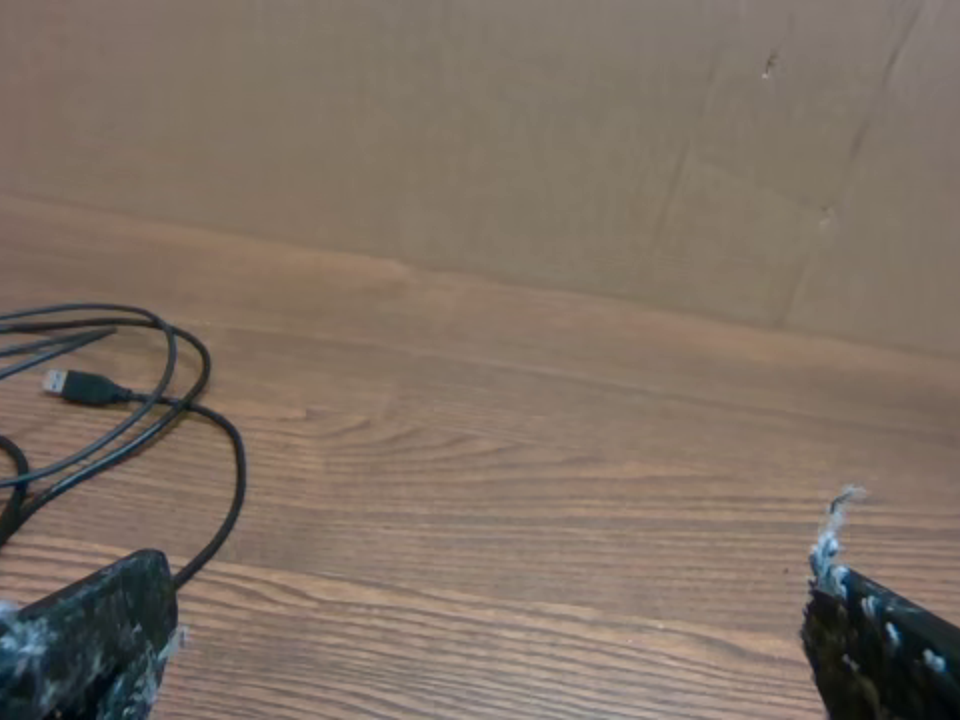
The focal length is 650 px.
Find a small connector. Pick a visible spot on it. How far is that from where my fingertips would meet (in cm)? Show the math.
Where the fingertips would meet: at (493, 592), depth: about 9.5 cm
Small connector: at (83, 389), depth: about 36.2 cm
Forward = object depth - fingertip depth = 36.2 - 9.5 = 26.7 cm
Right of the fingertips: about -23.3 cm
Down from the fingertips: about -1.9 cm
Straight-line distance = sqrt(forward^2 + right^2 + down^2) = sqrt(26.7^2 + (-23.3)^2 + (-1.9)^2) = 35.5 cm
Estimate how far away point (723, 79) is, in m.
0.54
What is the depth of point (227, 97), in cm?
55.4
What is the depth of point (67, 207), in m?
0.59
